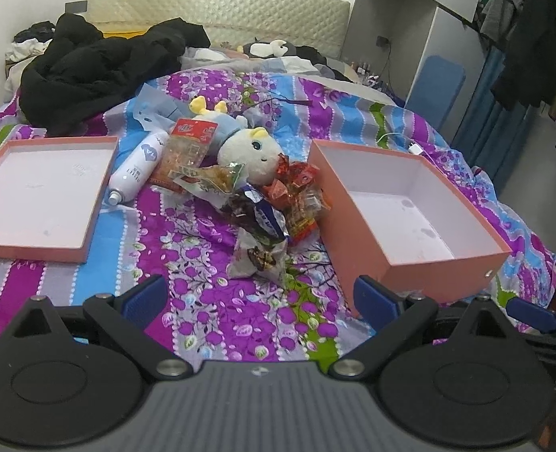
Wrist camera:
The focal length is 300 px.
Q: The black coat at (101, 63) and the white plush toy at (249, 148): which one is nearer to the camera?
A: the white plush toy
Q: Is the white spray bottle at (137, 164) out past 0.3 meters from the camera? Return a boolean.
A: true
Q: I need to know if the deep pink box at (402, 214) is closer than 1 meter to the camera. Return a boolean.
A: true
